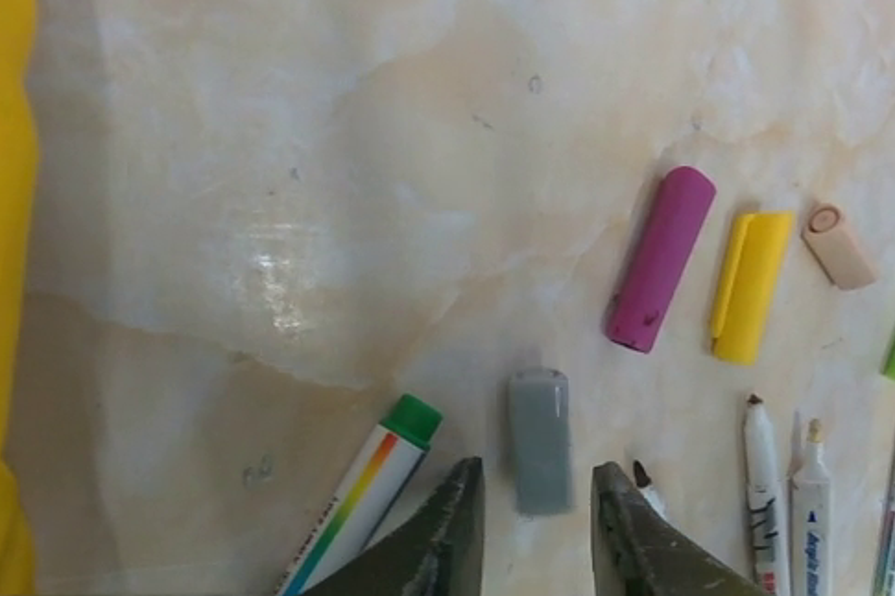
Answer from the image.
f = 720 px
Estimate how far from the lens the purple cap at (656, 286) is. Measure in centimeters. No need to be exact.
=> 16 cm
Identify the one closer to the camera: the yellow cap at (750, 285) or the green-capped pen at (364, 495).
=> the green-capped pen
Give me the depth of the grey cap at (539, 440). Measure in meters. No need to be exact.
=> 0.15 m
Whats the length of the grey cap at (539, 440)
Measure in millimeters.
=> 32 mm
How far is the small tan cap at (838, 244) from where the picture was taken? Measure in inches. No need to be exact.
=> 8 in
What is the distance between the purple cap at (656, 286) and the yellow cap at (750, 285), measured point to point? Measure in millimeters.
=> 38 mm
